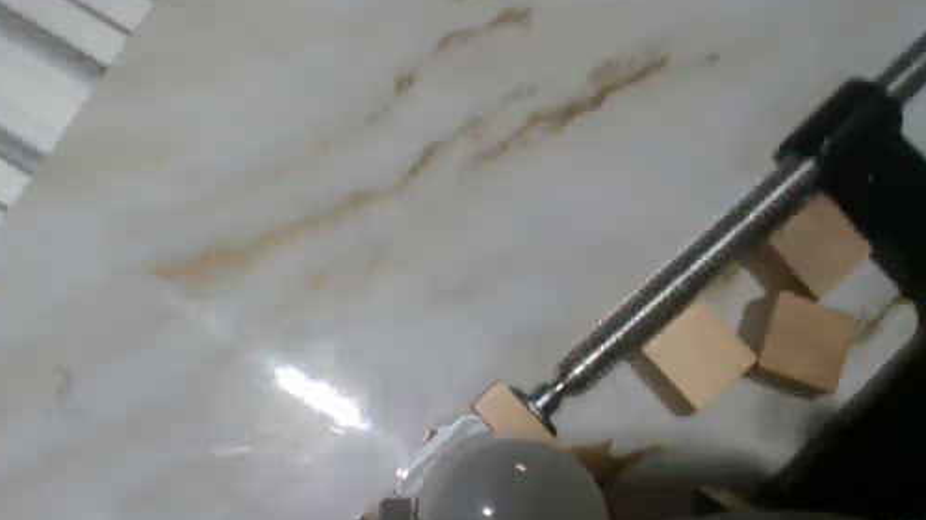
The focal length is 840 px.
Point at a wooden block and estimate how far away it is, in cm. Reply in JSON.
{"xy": [693, 361], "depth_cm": 31.7}
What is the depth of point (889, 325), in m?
0.344
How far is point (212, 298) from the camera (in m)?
0.344
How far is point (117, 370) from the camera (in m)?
0.339
